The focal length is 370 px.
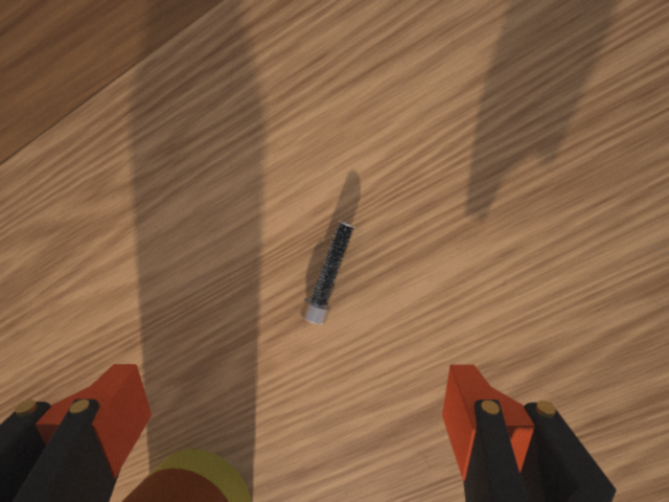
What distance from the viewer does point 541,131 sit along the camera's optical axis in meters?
0.147

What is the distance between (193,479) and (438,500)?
0.109 meters

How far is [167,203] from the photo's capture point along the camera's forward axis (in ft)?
0.588

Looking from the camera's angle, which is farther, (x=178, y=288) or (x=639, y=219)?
(x=178, y=288)

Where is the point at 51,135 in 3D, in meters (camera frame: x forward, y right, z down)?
(0.188, -0.142, -0.058)

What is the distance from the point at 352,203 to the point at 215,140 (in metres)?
0.070

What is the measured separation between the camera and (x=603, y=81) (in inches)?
5.59

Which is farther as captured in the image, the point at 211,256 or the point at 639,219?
the point at 211,256

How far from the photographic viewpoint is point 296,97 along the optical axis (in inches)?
6.46

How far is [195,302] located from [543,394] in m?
0.159

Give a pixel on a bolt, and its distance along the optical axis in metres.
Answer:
[318, 302], 0.159 metres

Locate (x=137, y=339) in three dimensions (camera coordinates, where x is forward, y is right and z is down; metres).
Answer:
(0.188, -0.099, 0.044)

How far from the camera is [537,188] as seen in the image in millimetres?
149

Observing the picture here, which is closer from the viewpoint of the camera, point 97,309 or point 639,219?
point 639,219

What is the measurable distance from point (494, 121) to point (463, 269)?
0.199 ft

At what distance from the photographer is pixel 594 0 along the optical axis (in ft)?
0.461

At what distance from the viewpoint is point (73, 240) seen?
0.190 m

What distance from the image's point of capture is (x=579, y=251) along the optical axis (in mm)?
148
